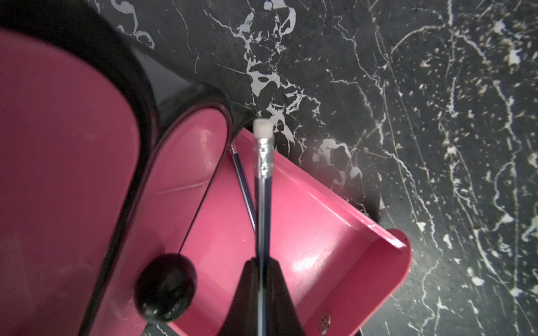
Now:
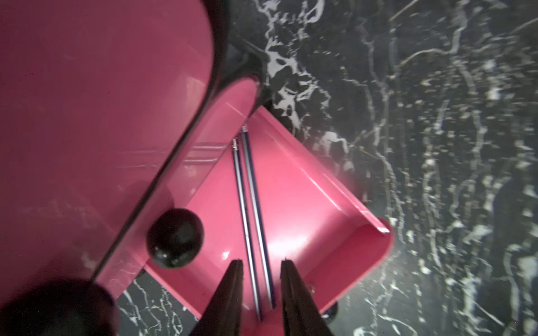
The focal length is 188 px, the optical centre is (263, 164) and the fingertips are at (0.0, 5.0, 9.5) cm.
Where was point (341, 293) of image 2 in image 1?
[362, 323]
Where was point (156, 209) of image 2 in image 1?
[139, 258]
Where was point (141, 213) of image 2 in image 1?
[115, 271]
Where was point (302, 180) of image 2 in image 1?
[302, 197]
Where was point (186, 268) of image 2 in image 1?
[198, 307]
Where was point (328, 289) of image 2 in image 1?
[346, 319]
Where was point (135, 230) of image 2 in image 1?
[115, 289]
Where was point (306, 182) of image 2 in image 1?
[306, 199]
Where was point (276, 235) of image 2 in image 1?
[283, 260]
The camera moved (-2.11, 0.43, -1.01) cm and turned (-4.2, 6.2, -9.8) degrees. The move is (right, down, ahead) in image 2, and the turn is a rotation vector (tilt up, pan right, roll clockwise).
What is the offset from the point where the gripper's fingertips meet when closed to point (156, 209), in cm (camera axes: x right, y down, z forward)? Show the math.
Match in image 1: (139, 258)
Lens distortion: small
Corrected for the turn = (139, 258) rotated by (4.2, -6.2, 9.8) degrees = (98, 223)
Shift in x = 98 − 156 = -58 px
Pixels from centre = 98 − 263 = -165 px
Depth = (focal length × move right − pixels from centre × move ahead) ÷ shift = (188 × (-2.11) − (-165) × (-1.01)) ÷ (-58) = (-396.68 − 166.65) ÷ (-58) = -563.33 ÷ (-58) = 9.7 cm
Right of the camera ≈ -5.5 cm
Down from the camera ≈ 2.1 cm
Offset = (right, down, depth) − fingertips = (-5.5, 2.1, 9.7) − (0.0, 5.0, 9.5) = (-5.5, -2.9, 0.2) cm
Between the fingers? no
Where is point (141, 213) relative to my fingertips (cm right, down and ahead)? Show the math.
Match in image 1: (115, 271)
Lens distortion: small
Corrected for the turn = (115, 271) rotated by (4.2, -6.2, 9.8) degrees = (68, 234)
Shift in x = 68 − 141 = -73 px
Pixels from centre = 68 − 263 = -195 px
Depth = (focal length × move right − pixels from centre × move ahead) ÷ shift = (188 × (-2.11) − (-195) × (-1.01)) ÷ (-73) = (-396.68 − 196.95) ÷ (-73) = -593.63 ÷ (-73) = 8.1 cm
Right of the camera = (x − centre x) × depth ÷ focal length = (141 − 263) × 8.1 ÷ 188 = -5.3 cm
Down from the camera = (y − centre y) × depth ÷ focal length = (213 − 164) × 8.1 ÷ 188 = 2.1 cm
Offset = (right, down, depth) − fingertips = (-5.3, 2.1, 8.1) − (0.0, 5.0, 9.5) = (-5.3, -2.9, -1.4) cm
Between the fingers? no
